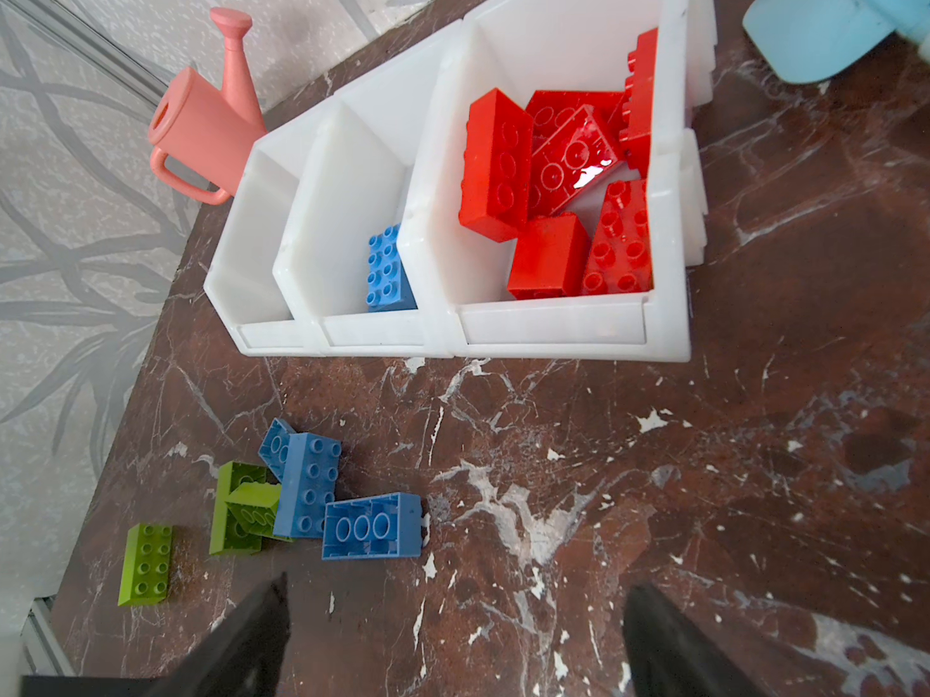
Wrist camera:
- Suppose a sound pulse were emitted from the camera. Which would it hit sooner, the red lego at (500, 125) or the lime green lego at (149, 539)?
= the red lego
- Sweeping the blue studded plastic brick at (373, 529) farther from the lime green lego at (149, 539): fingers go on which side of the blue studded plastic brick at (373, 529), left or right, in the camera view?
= left
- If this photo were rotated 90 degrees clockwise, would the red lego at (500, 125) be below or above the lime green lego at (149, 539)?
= below
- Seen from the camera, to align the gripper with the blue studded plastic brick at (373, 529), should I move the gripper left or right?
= left
